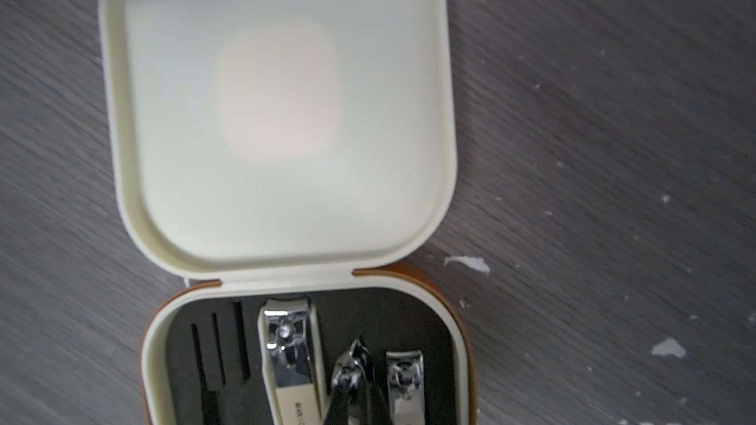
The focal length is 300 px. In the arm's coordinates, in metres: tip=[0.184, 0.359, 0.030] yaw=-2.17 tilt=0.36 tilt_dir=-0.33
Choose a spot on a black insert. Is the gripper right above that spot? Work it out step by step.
Black insert: pixel (208, 395)
Where the gripper would land: (368, 395)
Gap right in the image ≈ -0.054 m
Gap up in the image ≈ -0.004 m
Image right, in the arm's axes = (cos(yaw), sin(yaw)) = (cos(-2.17), sin(-2.17)) = (-0.564, -0.826)
Image up, in the arm's axes = (-sin(yaw), cos(yaw)) = (0.826, -0.564)
Move = gap right × image right + gap up × image up = -0.054 × (-0.564, -0.826) + (-0.004) × (0.826, -0.564) = (0.027, 0.047) m
New position = tip + move = (0.184, 0.359) + (0.027, 0.047) = (0.211, 0.406) m
Distance to move = √(0.027² + 0.047²) = 0.054 m
Lined up (within 0.02 m)? 0.054 ≥ 0.02, so no
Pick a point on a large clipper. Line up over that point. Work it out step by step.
Large clipper: pixel (291, 362)
Where the gripper would land: (368, 395)
Gap right in the image ≈ -0.023 m
Gap up in the image ≈ 0.011 m
Image right, in the arm's axes = (cos(yaw), sin(yaw)) = (cos(-2.17), sin(-2.17)) = (-0.564, -0.826)
Image up, in the arm's axes = (-sin(yaw), cos(yaw)) = (0.826, -0.564)
Move = gap right × image right + gap up × image up = -0.023 × (-0.564, -0.826) + 0.011 × (0.826, -0.564) = (0.022, 0.013) m
New position = tip + move = (0.184, 0.359) + (0.022, 0.013) = (0.206, 0.372) m
Distance to move = √(0.022² + 0.013²) = 0.026 m
Lined up before the move (within 0.02 m)? 0.026 ≥ 0.02, so no
